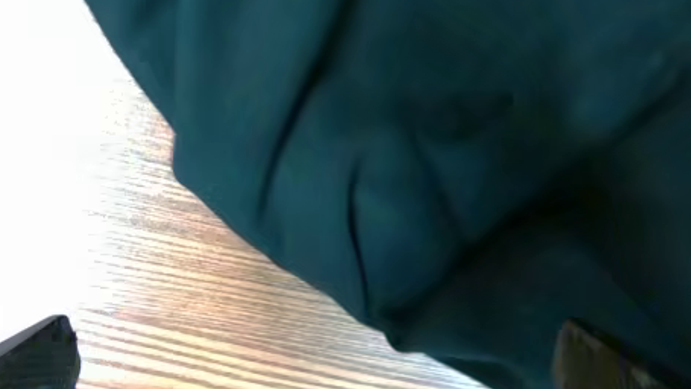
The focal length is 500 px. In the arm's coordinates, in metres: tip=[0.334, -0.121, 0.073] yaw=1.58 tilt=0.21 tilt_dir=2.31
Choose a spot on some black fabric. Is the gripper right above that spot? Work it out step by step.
Black fabric: at (468, 79)
Going straight down, the gripper lands at: (281, 192)
Error right in the picture ~ 0.065 m
Error up in the picture ~ 0.038 m
Picture right, in the arm's axes = (cos(yaw), sin(yaw)) = (cos(1.58), sin(1.58)) = (-0.009, 1.000)
Picture up, in the arm's axes = (-sin(yaw), cos(yaw)) = (-1.000, -0.009)
Move = error right * picture right + error up * picture up = 0.065 * (-0.009, 1.000) + 0.038 * (-1.000, -0.009) = (-0.039, 0.065) m
Goal = tip + move = (0.334, -0.121) + (-0.039, 0.065) = (0.295, -0.056) m
Distance to move = sqrt((-0.039)**2 + 0.065**2) = 0.076 m
Lined up (within 0.02 m)? 0.076 >= 0.02, so no
